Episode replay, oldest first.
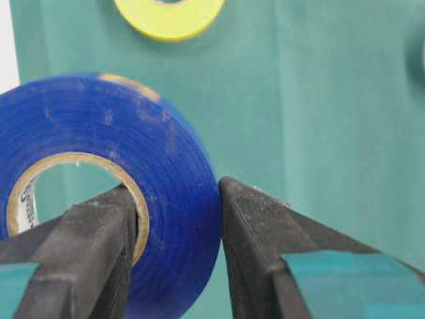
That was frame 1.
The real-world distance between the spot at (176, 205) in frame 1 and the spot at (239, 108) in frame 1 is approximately 0.27 metres.
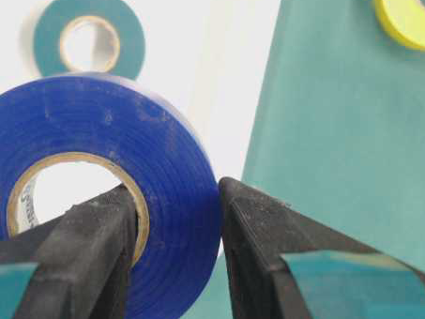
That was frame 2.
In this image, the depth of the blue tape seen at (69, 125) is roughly 0.14 metres.
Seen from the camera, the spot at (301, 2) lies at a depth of 0.40 metres.
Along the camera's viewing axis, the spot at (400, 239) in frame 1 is 0.42 metres out.
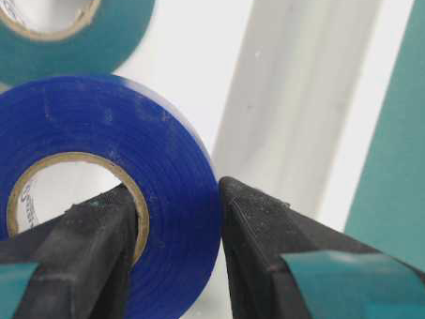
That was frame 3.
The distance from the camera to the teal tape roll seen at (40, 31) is 0.19 metres.
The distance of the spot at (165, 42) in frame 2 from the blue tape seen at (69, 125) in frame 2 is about 0.26 metres.
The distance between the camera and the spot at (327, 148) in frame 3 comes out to 0.19 metres.
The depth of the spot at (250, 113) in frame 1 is 0.41 metres.
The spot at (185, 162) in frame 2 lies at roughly 0.15 metres from the camera.
